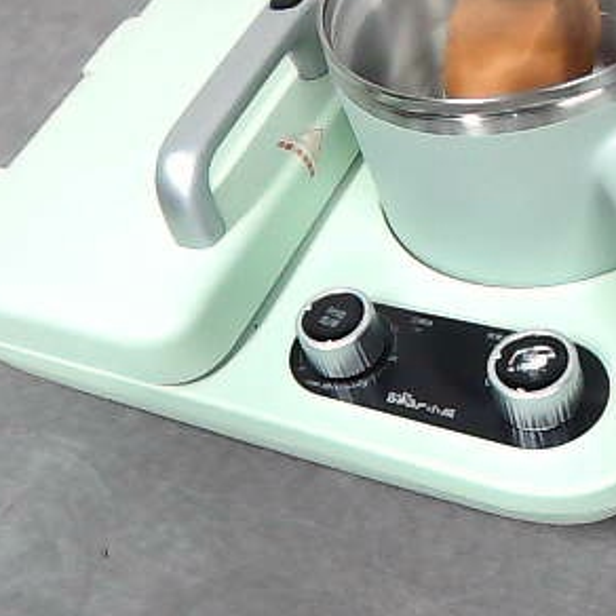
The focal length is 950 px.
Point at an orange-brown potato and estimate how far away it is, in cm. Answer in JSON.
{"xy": [526, 30], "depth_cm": 35.3}
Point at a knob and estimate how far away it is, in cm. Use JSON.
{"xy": [534, 370], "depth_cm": 34.6}
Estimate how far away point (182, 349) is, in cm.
40.1
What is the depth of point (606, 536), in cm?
37.9
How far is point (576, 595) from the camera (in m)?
0.369
